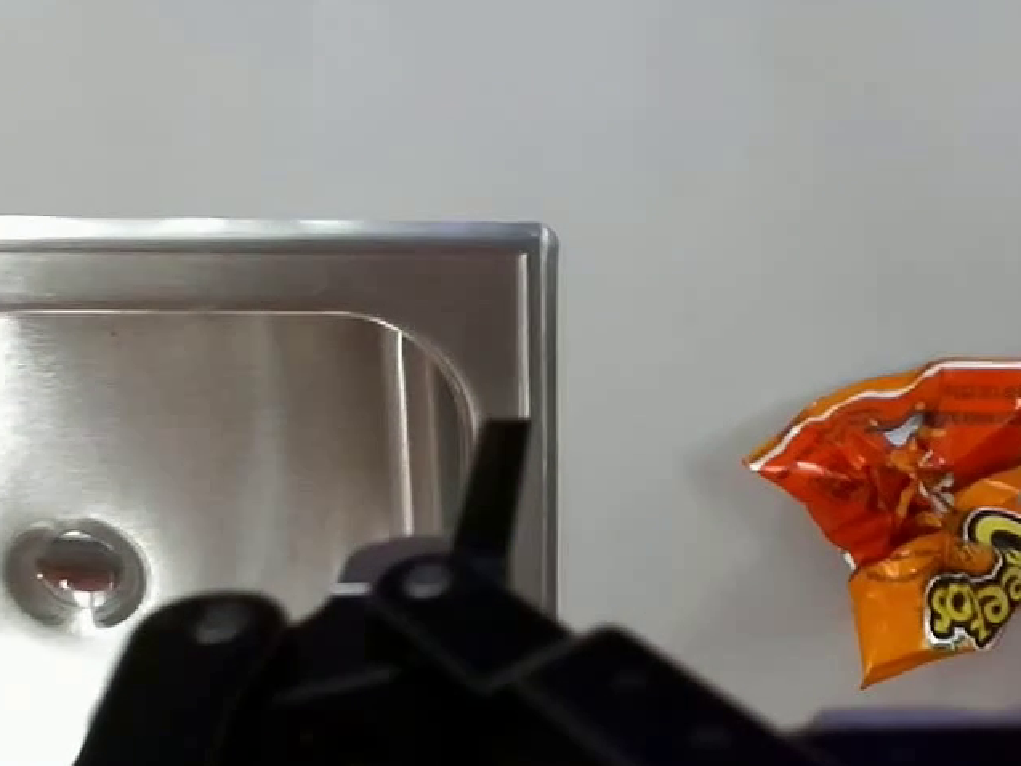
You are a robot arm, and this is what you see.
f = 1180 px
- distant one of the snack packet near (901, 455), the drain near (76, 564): drain
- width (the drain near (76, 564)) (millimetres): 68
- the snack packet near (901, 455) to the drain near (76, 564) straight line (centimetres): 40.4
